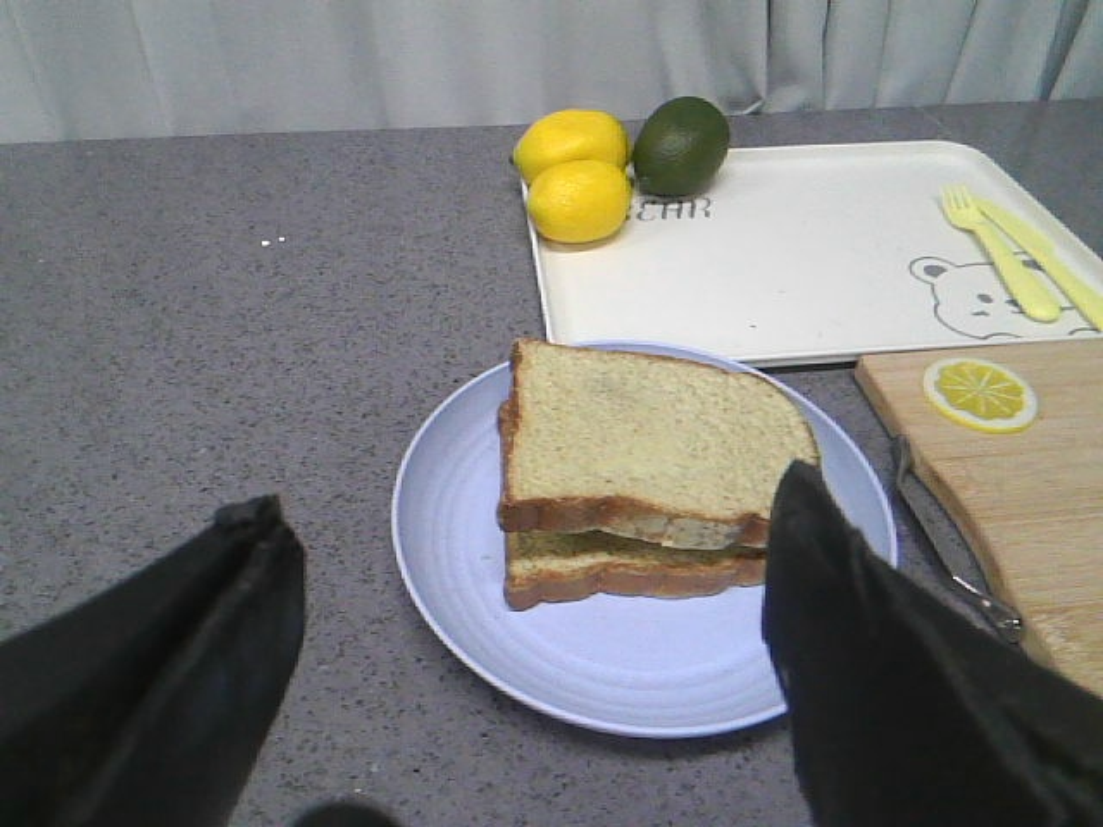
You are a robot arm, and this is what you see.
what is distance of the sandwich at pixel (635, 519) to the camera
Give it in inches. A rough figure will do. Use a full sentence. From the viewpoint of this photo, the sandwich at pixel (635, 519) is 14 inches away.
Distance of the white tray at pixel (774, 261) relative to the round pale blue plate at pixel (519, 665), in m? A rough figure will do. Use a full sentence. Measured in 3D, the distance from the round pale blue plate at pixel (519, 665) to the white tray at pixel (774, 261) is 0.36 meters.
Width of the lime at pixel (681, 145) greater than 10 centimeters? no
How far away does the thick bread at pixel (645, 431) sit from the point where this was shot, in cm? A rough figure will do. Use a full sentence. From the lens, the thick bread at pixel (645, 431) is about 38 centimeters away.
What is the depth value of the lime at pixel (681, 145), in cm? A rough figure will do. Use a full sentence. Relative to the camera, the lime at pixel (681, 145) sits at a depth of 61 centimeters.
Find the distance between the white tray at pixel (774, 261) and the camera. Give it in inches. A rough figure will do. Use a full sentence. From the lens, the white tray at pixel (774, 261) is about 23 inches away.
